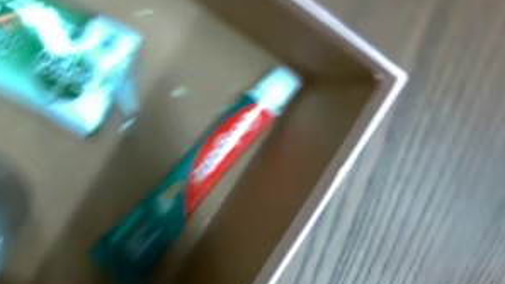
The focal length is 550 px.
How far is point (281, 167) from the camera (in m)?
0.27
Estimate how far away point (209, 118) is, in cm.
31.0
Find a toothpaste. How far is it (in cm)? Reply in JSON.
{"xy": [133, 245], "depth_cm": 30.5}
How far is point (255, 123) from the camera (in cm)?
30.1
